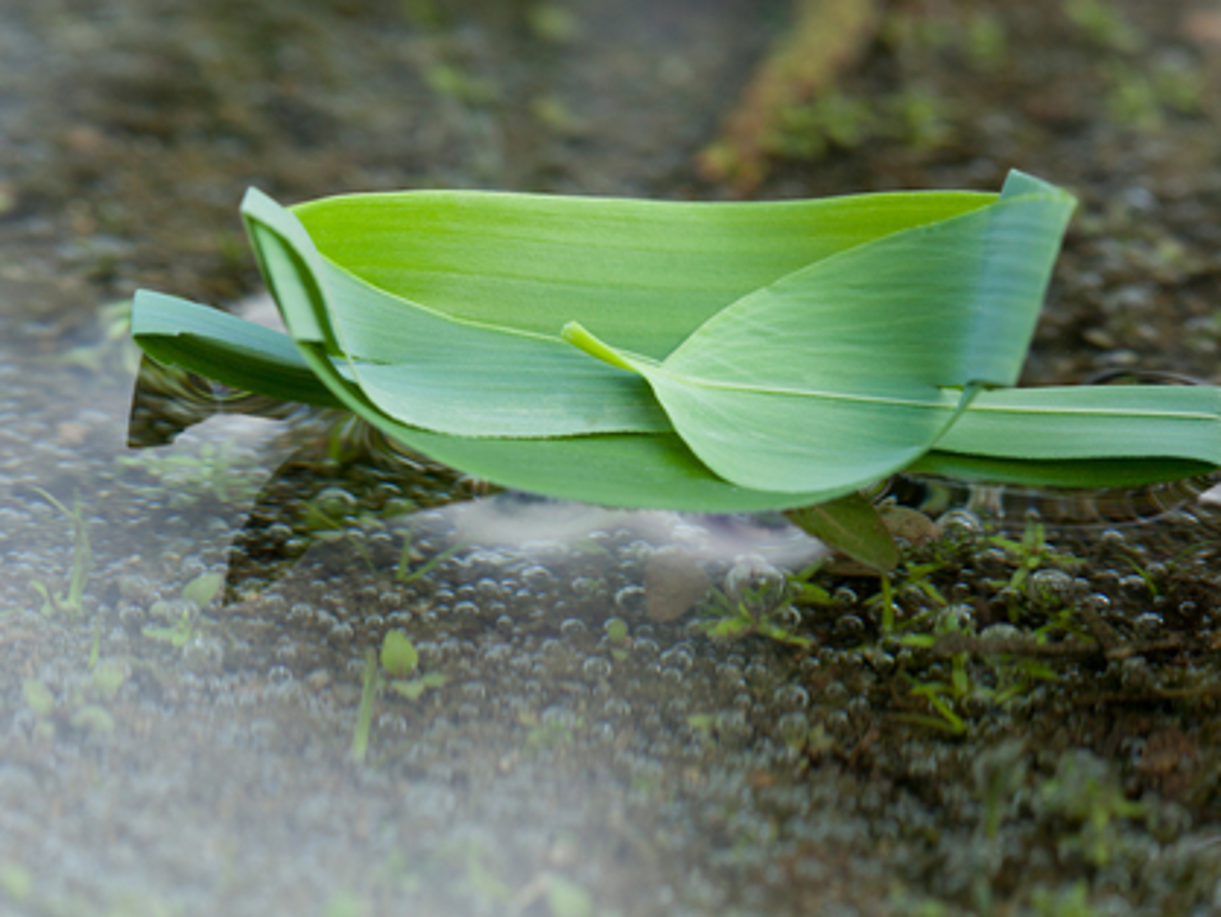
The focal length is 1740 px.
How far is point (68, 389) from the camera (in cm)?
23.5
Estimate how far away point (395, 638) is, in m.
0.20
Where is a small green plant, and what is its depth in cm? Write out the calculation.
Location: (389, 678)
Opposite edges: (351, 757), (413, 643)
Span in the image = sqrt((413 - 351)^2 + (757 - 643)^2) = 130 px
Physical span: about 1.5 cm
Distance from the camera = focal length * physical span / span in the image = 1740 * 1.5 / 130 = 20.1 cm
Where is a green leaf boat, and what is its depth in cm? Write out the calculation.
Location: (693, 348)
Opposite edges: (141, 305), (1219, 392)
Span in the image = sqrt((1219 - 141)^2 + (392 - 305)^2) = 1082 px
Physical span: about 12.5 cm
Distance from the camera = focal length * physical span / span in the image = 1740 * 12.5 / 1082 = 20.1 cm
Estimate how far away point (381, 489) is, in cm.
22.2
